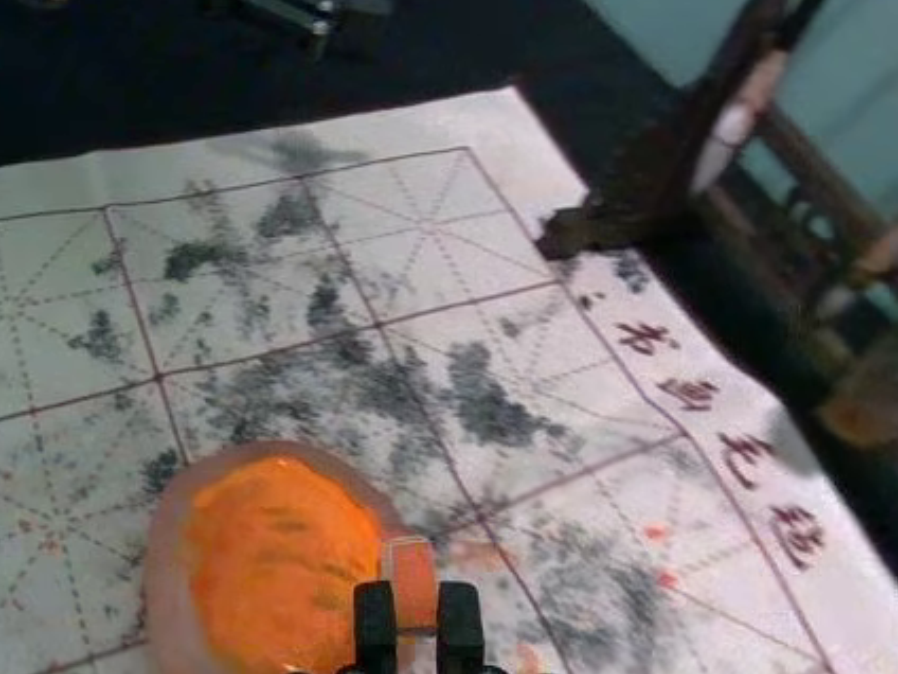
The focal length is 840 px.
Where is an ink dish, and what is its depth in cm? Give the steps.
Location: (267, 573)
Opposite edges: (146, 633), (393, 506)
Size in pixels = sqrt((393 - 146)^2 + (633 - 506)^2) = 278 px
Real size ≈ 9.3 cm
Distance from the camera = focal length * real size / size in pixels = 840 * 9.3 / 278 = 28.1 cm
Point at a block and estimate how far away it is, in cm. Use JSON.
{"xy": [411, 573], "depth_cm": 15.9}
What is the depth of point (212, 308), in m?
0.36
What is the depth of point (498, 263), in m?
0.41
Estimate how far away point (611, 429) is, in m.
0.35
